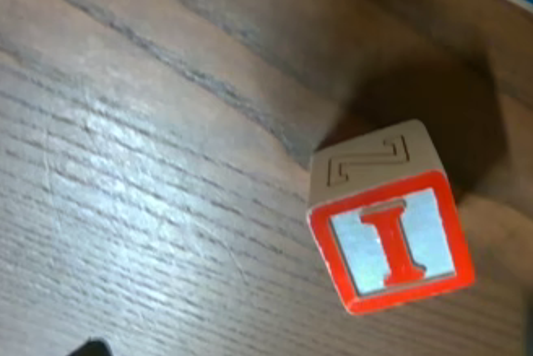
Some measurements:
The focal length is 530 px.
Please work out how wide the cube seen at column 382, row 205 is. Report lengths in millimetres. Return JSON.
=> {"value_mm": 30}
Checking: how far is the cube seen at column 382, row 205 from my camera right now in millimetres? Return JSON.
=> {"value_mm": 109}
